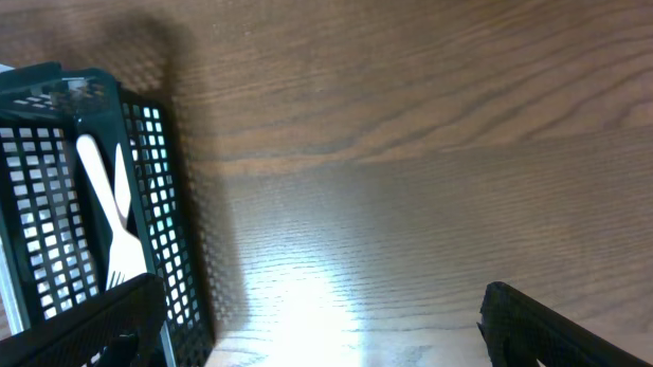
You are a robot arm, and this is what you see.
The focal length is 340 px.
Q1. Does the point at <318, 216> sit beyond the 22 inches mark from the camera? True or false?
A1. False.

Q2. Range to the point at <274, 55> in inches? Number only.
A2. 12.3

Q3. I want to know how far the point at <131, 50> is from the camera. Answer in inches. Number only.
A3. 12.9

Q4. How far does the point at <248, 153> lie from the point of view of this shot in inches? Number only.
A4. 12.9

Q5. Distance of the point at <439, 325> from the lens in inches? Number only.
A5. 12.8

